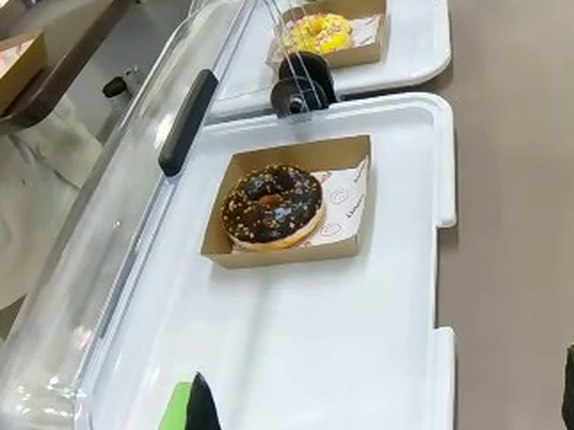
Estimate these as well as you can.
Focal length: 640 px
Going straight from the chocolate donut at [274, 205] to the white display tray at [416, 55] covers 261 mm.
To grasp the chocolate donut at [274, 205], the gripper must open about 91 mm.
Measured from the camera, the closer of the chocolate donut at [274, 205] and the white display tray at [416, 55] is the chocolate donut.
